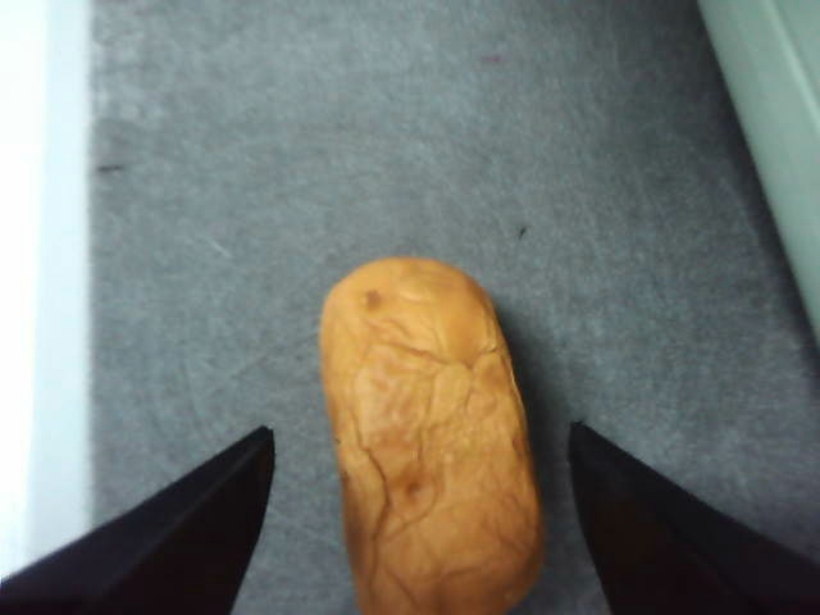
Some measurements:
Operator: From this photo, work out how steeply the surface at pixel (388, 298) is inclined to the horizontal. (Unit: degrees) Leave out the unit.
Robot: 17
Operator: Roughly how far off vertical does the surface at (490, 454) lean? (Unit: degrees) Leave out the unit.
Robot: 73
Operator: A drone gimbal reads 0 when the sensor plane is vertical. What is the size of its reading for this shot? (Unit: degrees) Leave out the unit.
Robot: 73
